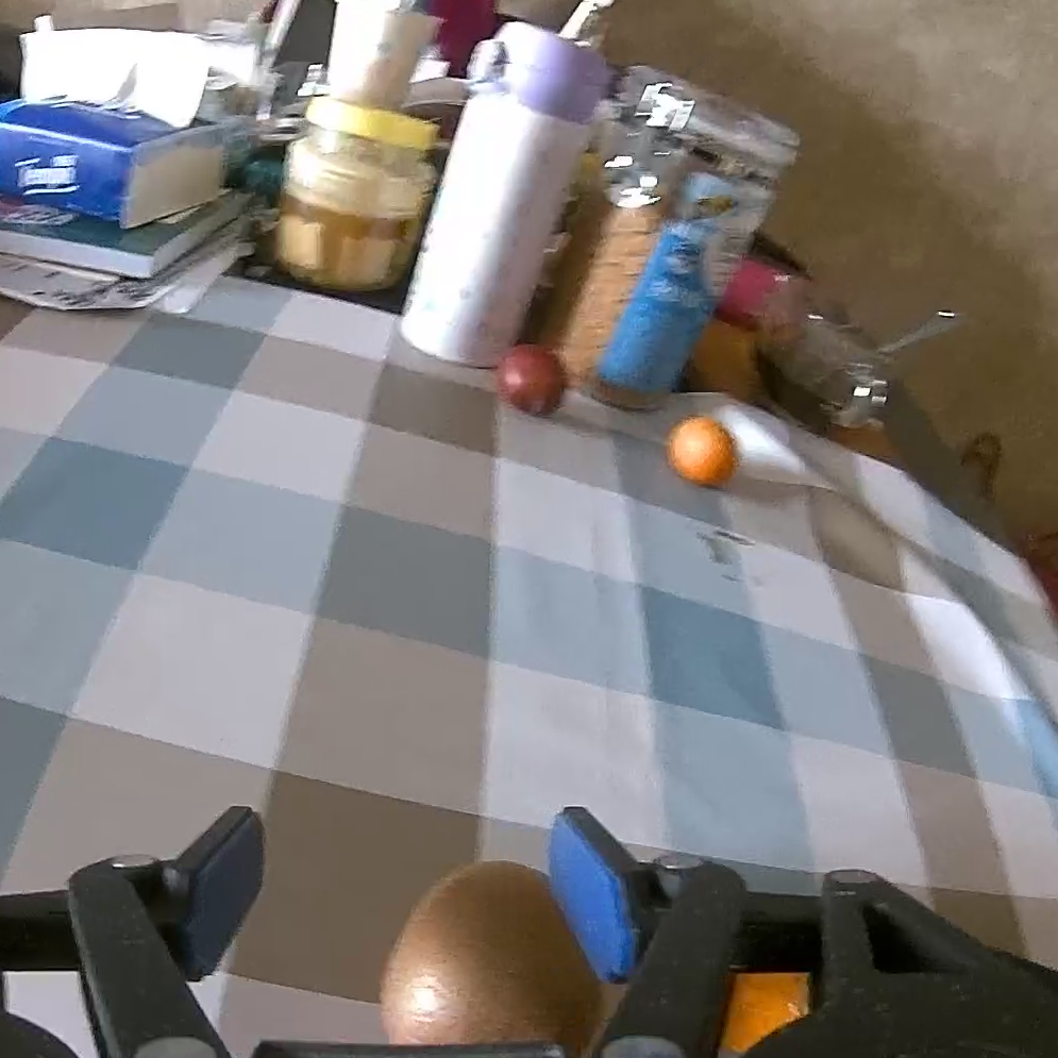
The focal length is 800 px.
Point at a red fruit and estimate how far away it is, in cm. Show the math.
Position in the image: (526, 380)
Endpoints: (498, 366), (564, 390)
Span in the image = sqrt((564 - 498)^2 + (390 - 366)^2) = 70 px
Physical span ≈ 3.5 cm
Distance from the camera = focal length * physical span / span in the image = 800 * 3.5 / 70 = 40.0 cm
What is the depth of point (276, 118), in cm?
56.5
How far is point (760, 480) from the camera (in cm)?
41.9
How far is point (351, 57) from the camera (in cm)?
40.8
